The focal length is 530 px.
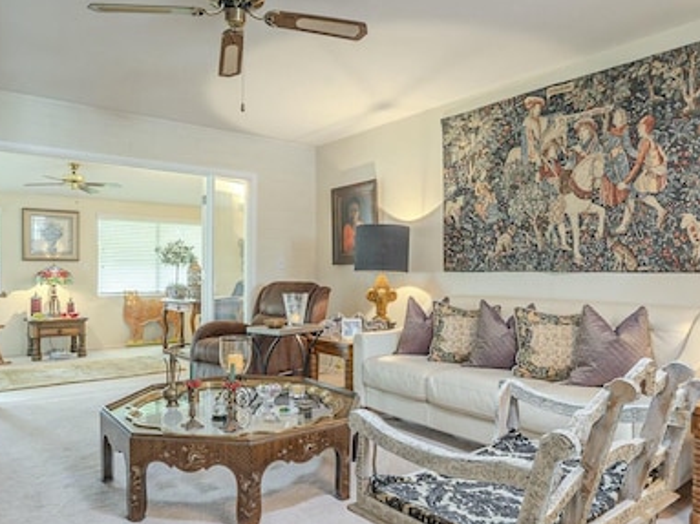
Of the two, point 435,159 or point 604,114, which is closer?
point 604,114

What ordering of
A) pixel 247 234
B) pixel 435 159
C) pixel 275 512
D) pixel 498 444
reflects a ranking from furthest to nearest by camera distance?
pixel 247 234 > pixel 435 159 > pixel 275 512 > pixel 498 444

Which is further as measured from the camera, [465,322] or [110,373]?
[110,373]

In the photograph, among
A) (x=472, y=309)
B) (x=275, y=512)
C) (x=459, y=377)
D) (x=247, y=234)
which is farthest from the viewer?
(x=247, y=234)

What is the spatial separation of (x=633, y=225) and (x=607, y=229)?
150 millimetres

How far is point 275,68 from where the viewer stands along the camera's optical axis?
3623mm

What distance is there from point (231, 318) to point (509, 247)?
283 cm

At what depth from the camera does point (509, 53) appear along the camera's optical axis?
3457 millimetres

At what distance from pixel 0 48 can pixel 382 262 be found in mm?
2952

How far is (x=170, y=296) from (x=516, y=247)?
5518mm

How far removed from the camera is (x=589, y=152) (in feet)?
11.4

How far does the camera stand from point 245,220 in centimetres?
538

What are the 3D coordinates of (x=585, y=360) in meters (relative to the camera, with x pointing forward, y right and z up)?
(2.90, 1.26, -0.53)

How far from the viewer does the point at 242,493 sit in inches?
84.8

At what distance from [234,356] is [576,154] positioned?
2.54 meters

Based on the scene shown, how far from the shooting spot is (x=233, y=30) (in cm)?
251

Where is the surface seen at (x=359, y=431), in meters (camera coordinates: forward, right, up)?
(1.50, 0.02, -0.48)

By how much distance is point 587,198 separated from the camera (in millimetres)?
3494

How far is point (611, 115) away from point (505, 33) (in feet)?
2.80

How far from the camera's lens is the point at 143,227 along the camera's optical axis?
778cm

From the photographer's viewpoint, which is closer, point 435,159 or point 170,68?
point 170,68

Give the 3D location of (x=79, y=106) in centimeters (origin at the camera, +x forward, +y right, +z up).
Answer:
(439, -228, 130)

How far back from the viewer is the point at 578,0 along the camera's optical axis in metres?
2.81
